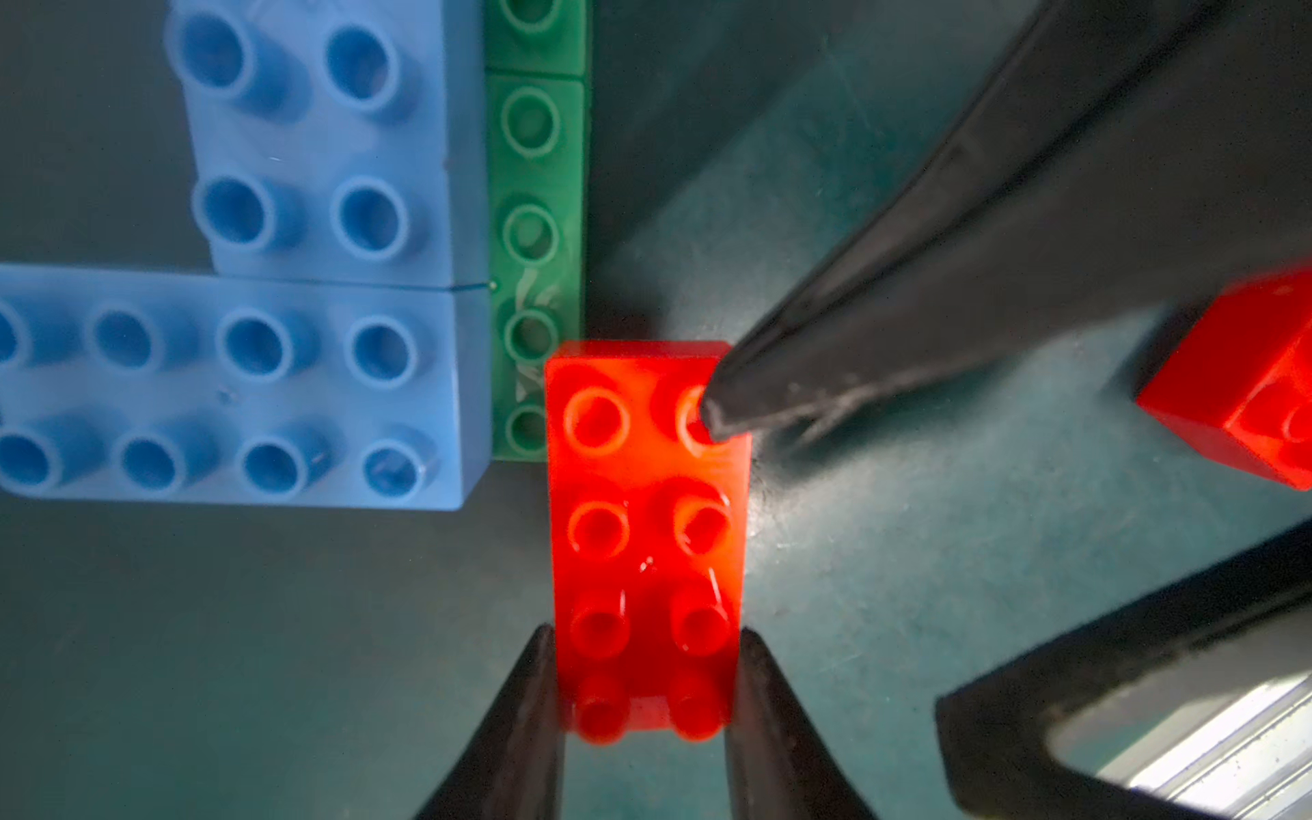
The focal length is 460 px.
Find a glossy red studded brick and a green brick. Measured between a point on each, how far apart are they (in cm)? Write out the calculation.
Glossy red studded brick: at (649, 488), depth ≈ 7.9 cm
Green brick: at (535, 109), depth ≈ 7.8 cm
Gap across the image ≈ 6.3 cm
Depth gap = 7.9 - 7.8 = 0.1 cm
Straight-line distance = sqrt(gap across the image^2 + depth gap^2) = sqrt(6.3^2 + 0.1^2) = 6.3 cm
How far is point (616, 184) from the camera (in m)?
0.097
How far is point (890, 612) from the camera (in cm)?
13.0
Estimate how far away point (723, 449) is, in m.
0.079
